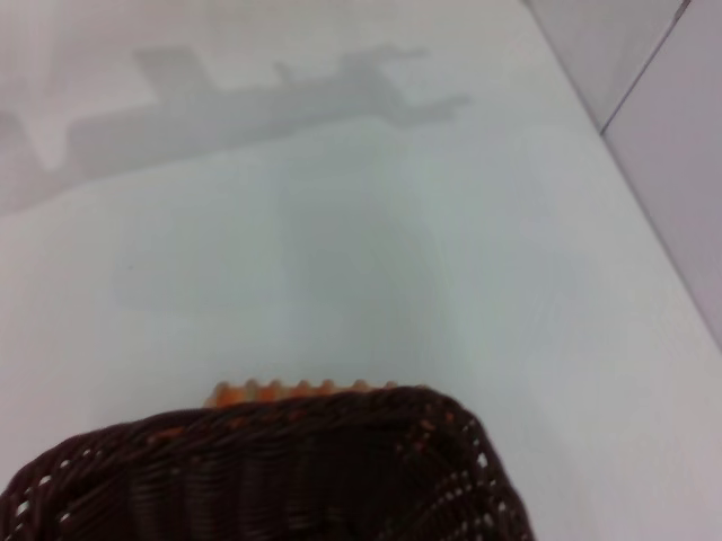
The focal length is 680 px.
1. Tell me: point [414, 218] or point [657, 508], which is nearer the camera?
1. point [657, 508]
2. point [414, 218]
1. point [657, 508]
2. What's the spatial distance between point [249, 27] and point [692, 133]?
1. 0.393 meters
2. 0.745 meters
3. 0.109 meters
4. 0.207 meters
1. 0.393 meters
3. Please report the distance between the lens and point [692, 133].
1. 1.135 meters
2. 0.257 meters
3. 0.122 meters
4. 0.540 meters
4. 0.540 meters
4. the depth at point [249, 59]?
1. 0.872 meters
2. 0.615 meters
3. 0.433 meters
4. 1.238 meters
2. 0.615 meters
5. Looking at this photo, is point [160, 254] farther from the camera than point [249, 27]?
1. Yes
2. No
2. No
